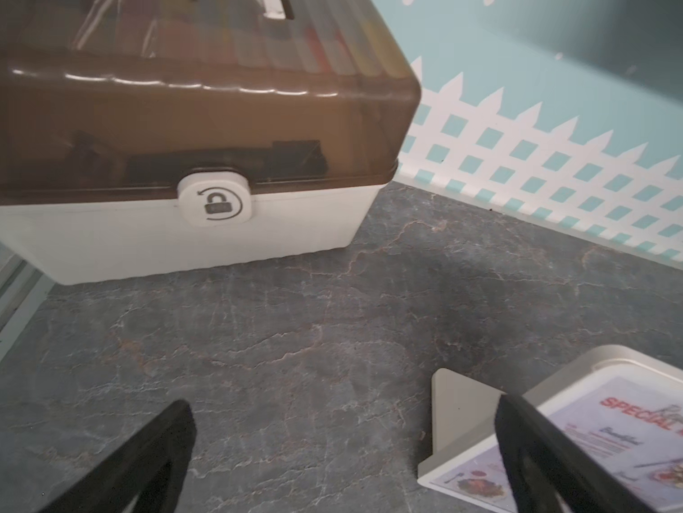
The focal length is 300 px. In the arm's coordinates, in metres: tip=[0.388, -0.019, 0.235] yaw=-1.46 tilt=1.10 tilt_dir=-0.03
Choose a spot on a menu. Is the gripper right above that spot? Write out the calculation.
Menu: at (676, 453)
Spot straight below the gripper: (275, 454)
Gap right in the image ≈ 0.235 m
Gap up in the image ≈ -0.003 m
Image right, in the arm's axes = (cos(yaw), sin(yaw)) = (cos(-1.46), sin(-1.46)) = (0.111, -0.994)
Image up, in the arm's axes = (-sin(yaw), cos(yaw)) = (0.994, 0.111)
Move = gap right * image right + gap up * image up = 0.235 * (0.111, -0.994) + (-0.003) * (0.994, 0.111) = (0.023, -0.234) m
New position = tip + move = (0.388, -0.019) + (0.023, -0.234) = (0.411, -0.253) m
Distance to move = sqrt(0.023^2 + (-0.234)^2) = 0.235 m
Lined up (within 0.02 m)? 0.235 >= 0.02, so no
